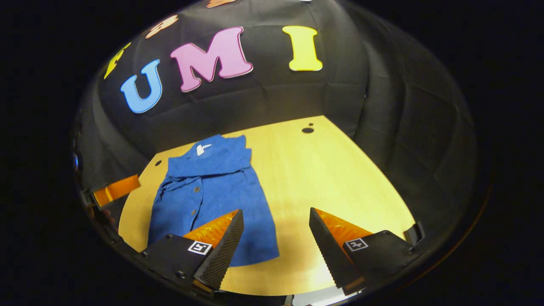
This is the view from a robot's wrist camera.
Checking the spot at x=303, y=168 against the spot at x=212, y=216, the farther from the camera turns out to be the spot at x=303, y=168.
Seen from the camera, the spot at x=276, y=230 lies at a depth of 10.4 in.
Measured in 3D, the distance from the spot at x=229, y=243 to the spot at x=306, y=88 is 28.7 in.
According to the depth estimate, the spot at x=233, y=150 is 21.1 in from the camera.
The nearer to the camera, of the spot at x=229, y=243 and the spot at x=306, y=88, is the spot at x=229, y=243.
